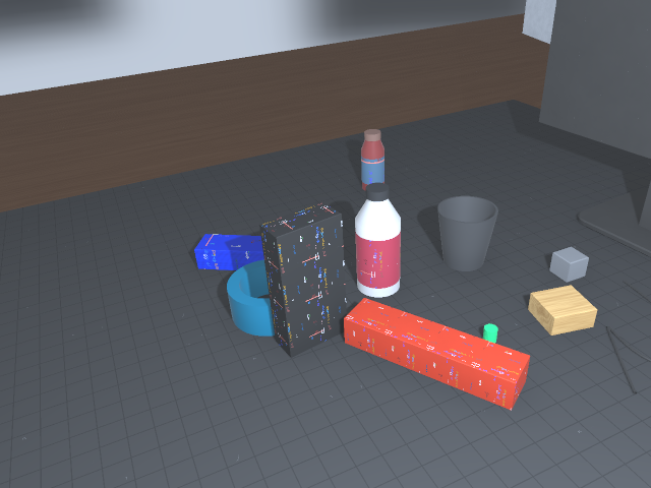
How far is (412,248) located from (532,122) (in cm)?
64.9

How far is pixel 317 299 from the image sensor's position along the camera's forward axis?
0.652m

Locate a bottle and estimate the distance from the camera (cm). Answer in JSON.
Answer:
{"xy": [372, 159], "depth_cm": 101.0}

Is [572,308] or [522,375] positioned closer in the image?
[522,375]

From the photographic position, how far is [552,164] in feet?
3.627

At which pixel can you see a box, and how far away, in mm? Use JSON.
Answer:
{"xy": [305, 277], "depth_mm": 626}

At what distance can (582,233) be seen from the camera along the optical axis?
87.4 centimetres

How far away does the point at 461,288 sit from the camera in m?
0.769

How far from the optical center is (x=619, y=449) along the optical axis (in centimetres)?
53.1

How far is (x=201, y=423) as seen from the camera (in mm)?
590

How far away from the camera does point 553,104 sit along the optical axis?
3.181 feet

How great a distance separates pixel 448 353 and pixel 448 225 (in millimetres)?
224

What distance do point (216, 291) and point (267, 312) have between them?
0.465 ft

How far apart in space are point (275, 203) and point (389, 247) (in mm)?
361

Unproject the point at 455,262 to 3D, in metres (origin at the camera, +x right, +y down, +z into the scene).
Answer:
(0.189, 0.027, 0.799)

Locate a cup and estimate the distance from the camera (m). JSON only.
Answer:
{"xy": [465, 236], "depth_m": 0.762}

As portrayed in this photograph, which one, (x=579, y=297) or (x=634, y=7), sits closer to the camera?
(x=579, y=297)

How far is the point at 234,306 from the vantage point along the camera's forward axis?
0.705 m

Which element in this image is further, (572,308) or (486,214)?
(486,214)

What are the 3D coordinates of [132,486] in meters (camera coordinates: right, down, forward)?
(-0.185, 0.233, 0.529)
